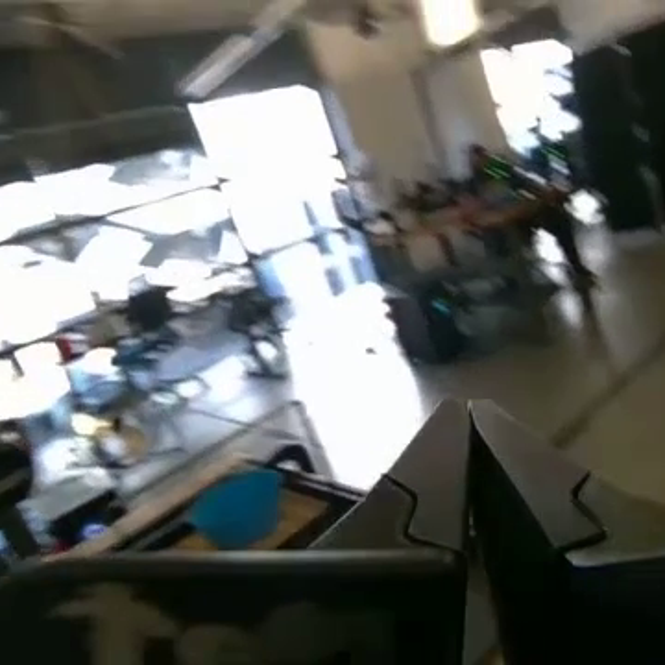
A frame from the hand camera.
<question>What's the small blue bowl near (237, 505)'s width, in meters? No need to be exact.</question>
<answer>About 0.10 meters, judging by the image.</answer>
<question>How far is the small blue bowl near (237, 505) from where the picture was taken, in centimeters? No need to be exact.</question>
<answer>Depth: 74 centimeters.</answer>
